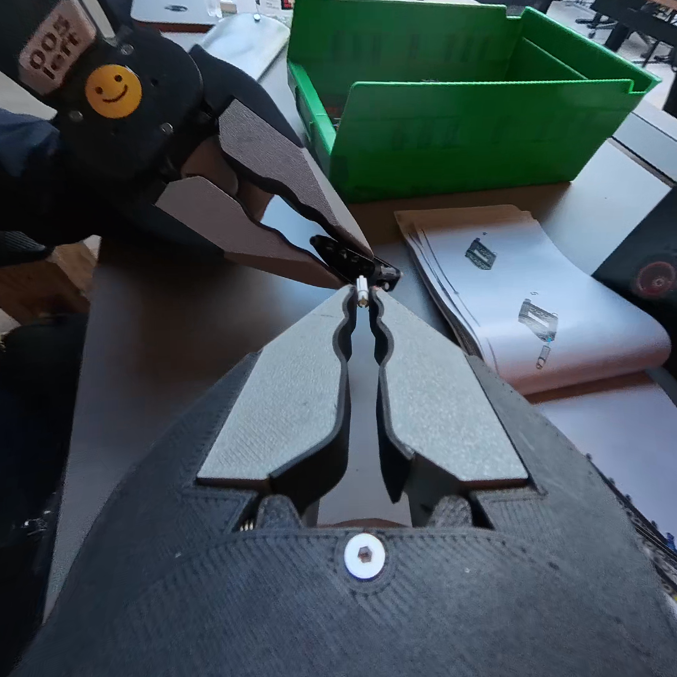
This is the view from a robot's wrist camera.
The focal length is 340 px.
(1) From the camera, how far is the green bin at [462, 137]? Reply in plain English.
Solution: Roughly 27.0 cm from the viewpoint.
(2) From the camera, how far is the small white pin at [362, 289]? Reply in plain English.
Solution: Roughly 13.9 cm from the viewpoint.
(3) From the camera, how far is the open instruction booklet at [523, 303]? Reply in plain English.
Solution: Roughly 22.2 cm from the viewpoint.
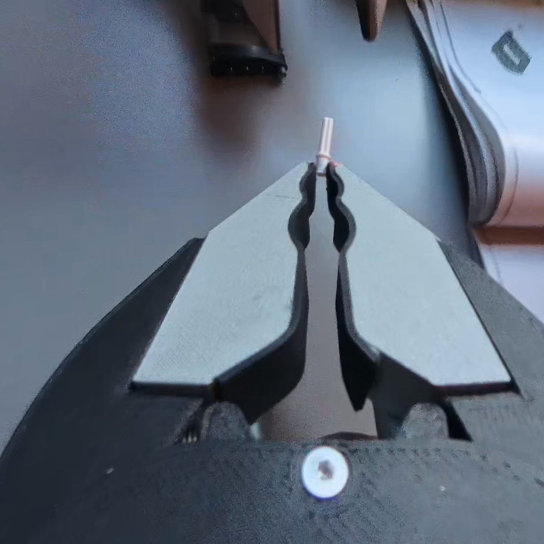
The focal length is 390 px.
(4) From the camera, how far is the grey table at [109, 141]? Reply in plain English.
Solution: Roughly 17.8 cm from the viewpoint.
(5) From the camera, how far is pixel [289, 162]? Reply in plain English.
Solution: Roughly 18.2 cm from the viewpoint.
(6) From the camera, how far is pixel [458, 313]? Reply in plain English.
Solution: Roughly 7.5 cm from the viewpoint.
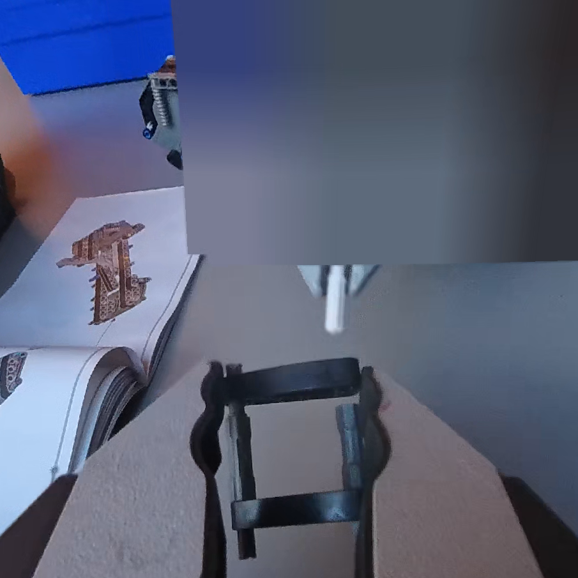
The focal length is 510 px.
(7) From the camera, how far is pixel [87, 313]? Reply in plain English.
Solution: Roughly 30.7 cm from the viewpoint.
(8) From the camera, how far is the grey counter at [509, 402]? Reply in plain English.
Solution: Roughly 21.0 cm from the viewpoint.
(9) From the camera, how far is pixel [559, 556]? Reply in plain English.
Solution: Roughly 6.9 cm from the viewpoint.
